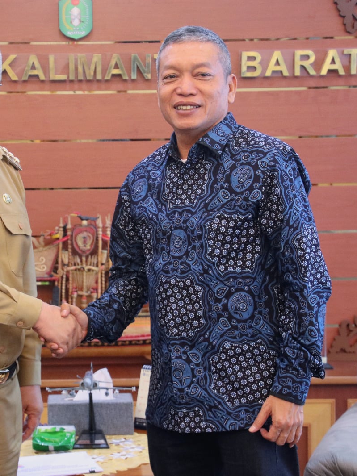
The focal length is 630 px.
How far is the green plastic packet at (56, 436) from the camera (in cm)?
223.6
